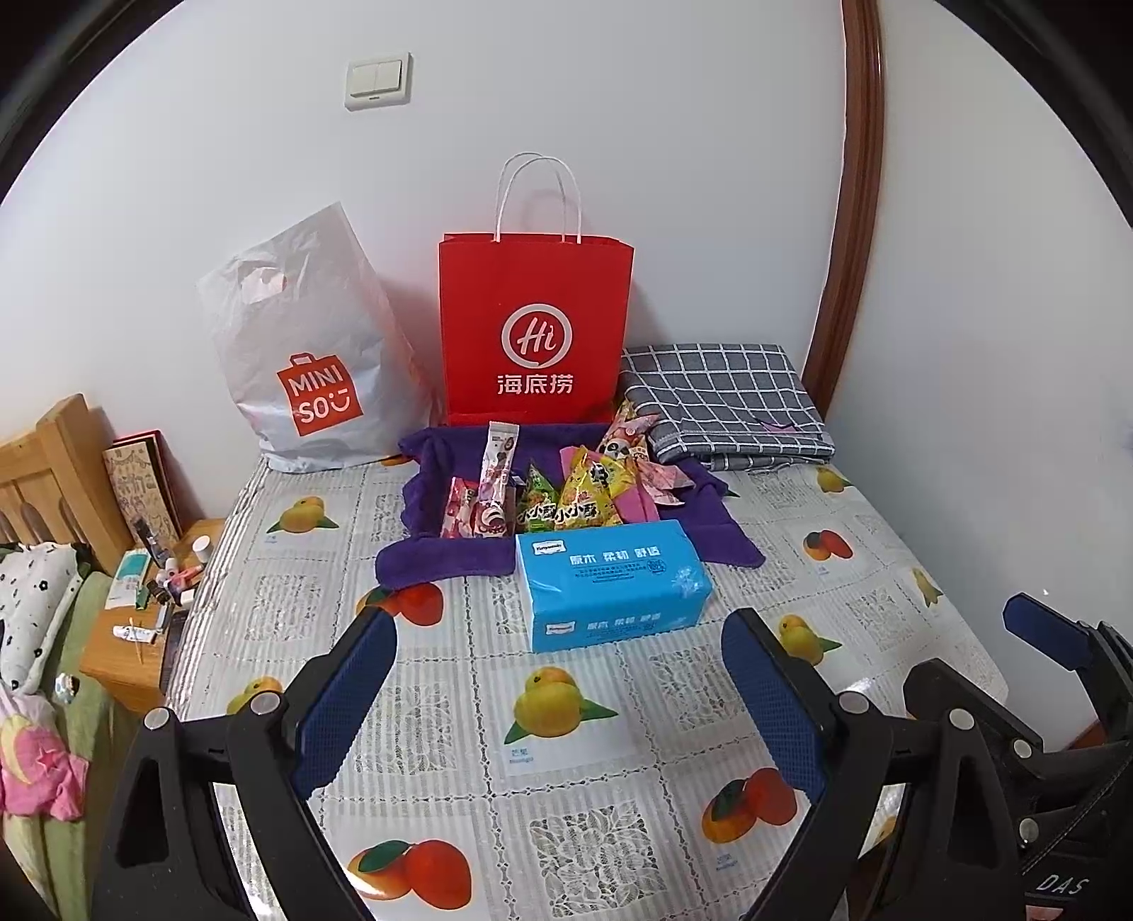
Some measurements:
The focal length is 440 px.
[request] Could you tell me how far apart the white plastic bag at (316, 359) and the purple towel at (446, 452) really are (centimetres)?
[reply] roughly 19.8cm
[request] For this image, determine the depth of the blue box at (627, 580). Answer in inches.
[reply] roughly 13.4in
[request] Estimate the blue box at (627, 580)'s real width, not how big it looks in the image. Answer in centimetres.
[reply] roughly 9.9cm
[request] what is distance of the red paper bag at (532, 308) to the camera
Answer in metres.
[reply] roughly 0.476m
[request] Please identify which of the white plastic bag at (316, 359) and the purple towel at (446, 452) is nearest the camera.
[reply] the white plastic bag
